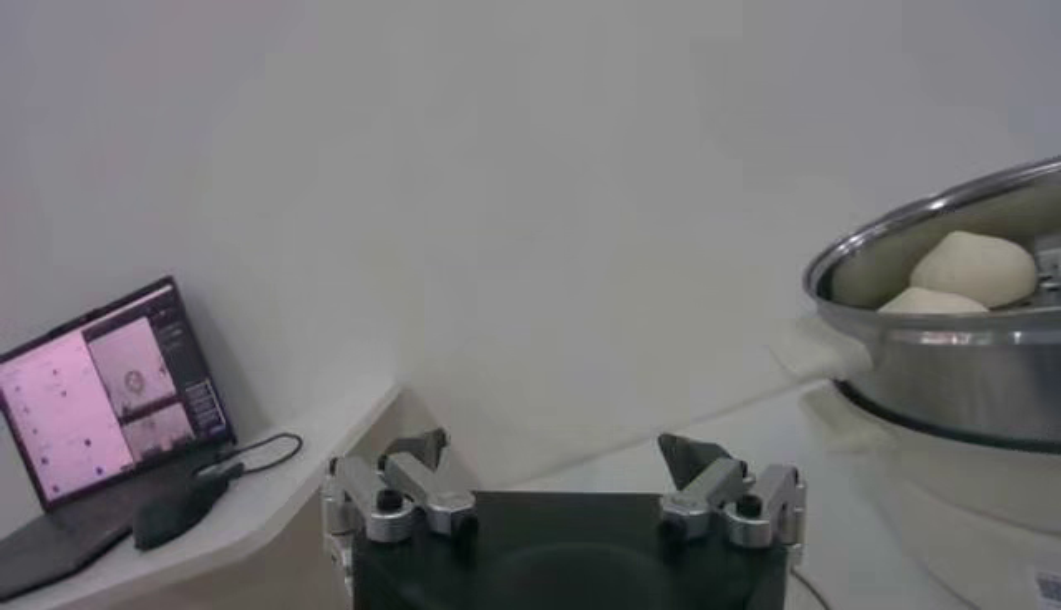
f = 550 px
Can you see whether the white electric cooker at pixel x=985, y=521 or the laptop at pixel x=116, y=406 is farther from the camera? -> The laptop
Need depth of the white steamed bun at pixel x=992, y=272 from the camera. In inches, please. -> 15.3 in
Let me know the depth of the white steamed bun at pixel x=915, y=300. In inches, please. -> 13.9 in
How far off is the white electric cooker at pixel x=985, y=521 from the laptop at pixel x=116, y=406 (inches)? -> 38.9 in
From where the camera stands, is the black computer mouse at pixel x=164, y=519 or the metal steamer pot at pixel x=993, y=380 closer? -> The metal steamer pot
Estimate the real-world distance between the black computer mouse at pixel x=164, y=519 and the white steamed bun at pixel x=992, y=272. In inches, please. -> 28.4 in
